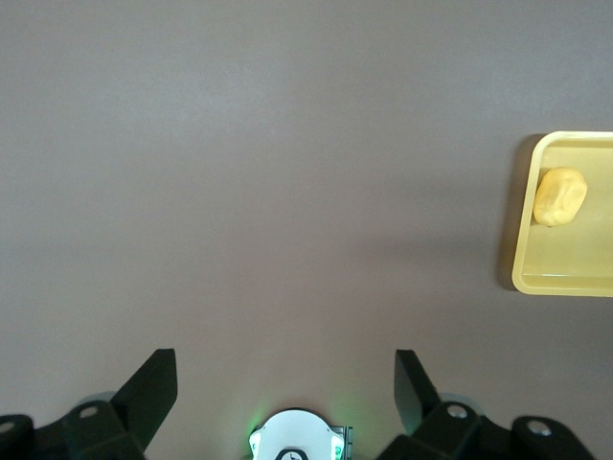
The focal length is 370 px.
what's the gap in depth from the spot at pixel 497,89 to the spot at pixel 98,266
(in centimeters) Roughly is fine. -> It's 11cm farther away.
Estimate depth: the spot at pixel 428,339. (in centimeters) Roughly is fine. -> Estimated at 64cm.
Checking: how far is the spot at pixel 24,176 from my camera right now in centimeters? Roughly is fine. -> It's 61cm away.
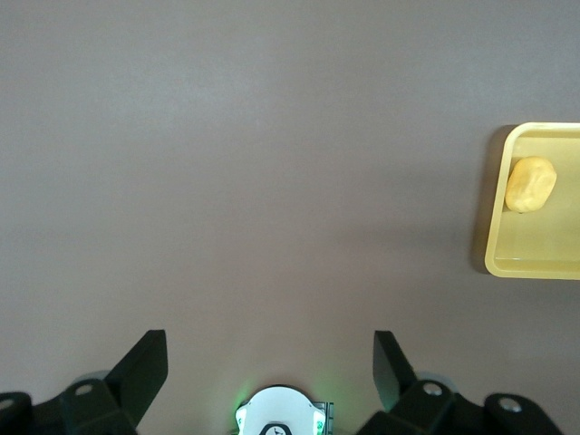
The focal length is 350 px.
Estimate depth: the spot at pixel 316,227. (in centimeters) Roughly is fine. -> Estimated at 61cm.
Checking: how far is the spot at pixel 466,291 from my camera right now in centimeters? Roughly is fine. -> It's 62cm away.
